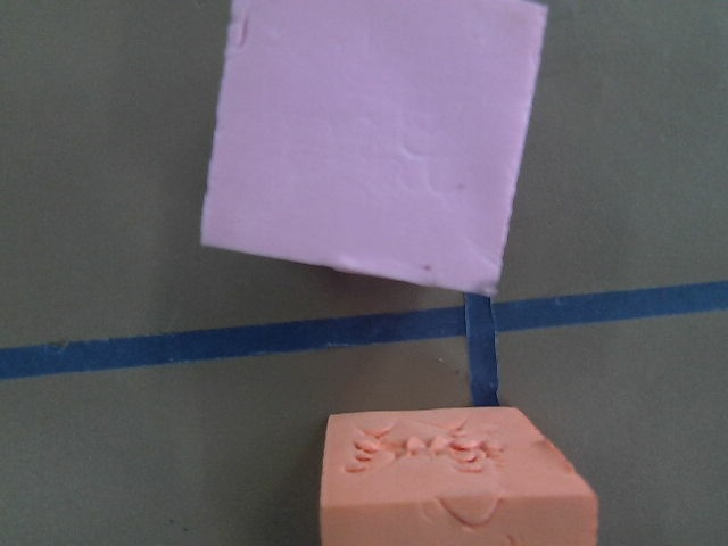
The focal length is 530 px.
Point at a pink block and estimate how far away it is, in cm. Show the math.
Pixel: (370, 137)
Opposite edges: (219, 104), (522, 150)
Apparent size = √((522 − 219)² + (150 − 104)²) = 306 px
Actual size ≈ 6.2 cm
Distance from the camera = focal length × actual size ÷ apparent size = 530 × 6.2 ÷ 306 = 10.7 cm
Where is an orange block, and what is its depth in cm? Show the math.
Pixel: (455, 484)
Opposite edges: (321, 476), (580, 476)
Apparent size = 580 − 321 = 259 px
Actual size ≈ 6.1 cm
Distance from the camera = focal length × actual size ÷ apparent size = 530 × 6.1 ÷ 259 = 12.5 cm
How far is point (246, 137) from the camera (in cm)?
10.5
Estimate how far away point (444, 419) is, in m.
0.16
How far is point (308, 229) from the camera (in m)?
0.11
